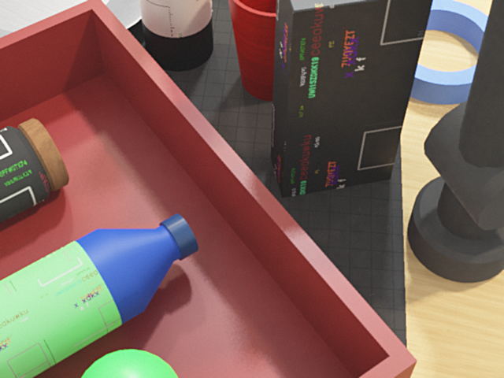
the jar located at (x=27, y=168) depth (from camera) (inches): 22.3
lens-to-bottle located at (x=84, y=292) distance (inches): 19.7
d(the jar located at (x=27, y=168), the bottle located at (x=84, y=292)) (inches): 4.6
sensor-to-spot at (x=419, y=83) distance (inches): 26.2
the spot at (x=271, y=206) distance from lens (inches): 20.6
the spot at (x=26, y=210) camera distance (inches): 23.9
